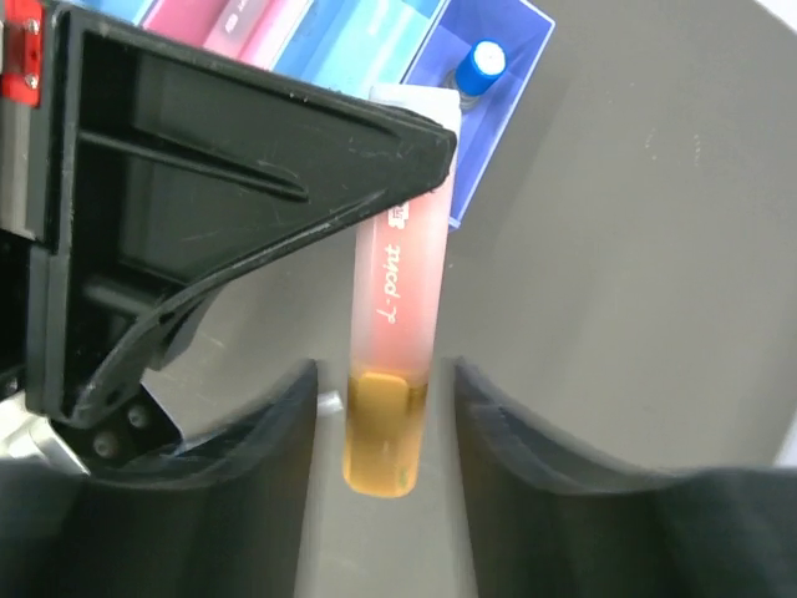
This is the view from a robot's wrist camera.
Along the direction of approach, how far does the orange highlighter lie ahead of the tips (mm)? No need to be exact.
Answer:
7 mm ahead.
Please estimate the fingertips' distance from the small blue-capped bottle. Use mm. No need to be exact.
Answer:
I estimate 261 mm.
lateral offset of the orange highlighter from the gripper fingers (mm)? No need to be exact.
Answer:
Roughly 4 mm to the right.
